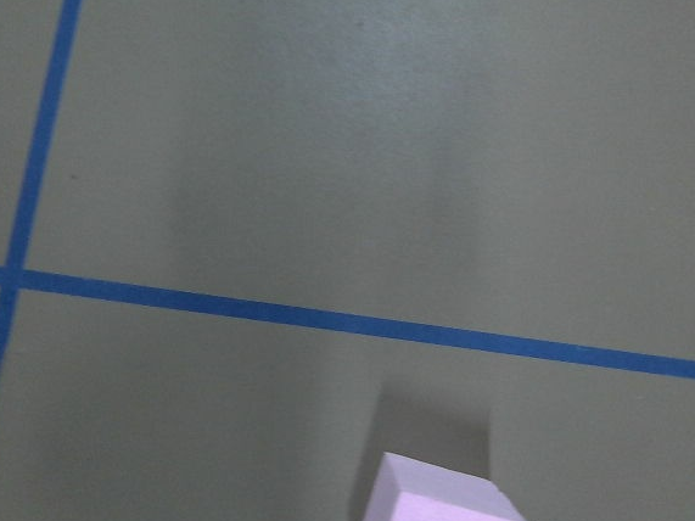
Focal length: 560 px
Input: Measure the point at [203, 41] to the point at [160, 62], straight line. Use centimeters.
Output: 2.6 cm
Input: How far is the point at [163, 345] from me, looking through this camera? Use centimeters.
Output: 29.5 cm
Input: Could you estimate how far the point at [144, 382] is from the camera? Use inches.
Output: 11.6 in
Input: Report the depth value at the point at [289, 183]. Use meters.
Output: 0.303 m
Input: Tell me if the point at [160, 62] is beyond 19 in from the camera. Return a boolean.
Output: False
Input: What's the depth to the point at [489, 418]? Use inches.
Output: 12.0 in
